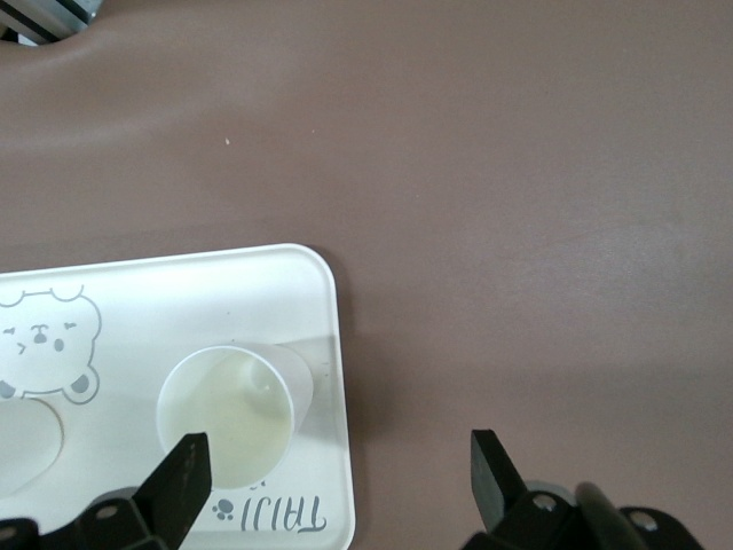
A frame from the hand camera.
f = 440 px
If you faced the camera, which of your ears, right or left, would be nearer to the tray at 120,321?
right
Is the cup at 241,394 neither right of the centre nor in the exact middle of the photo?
yes
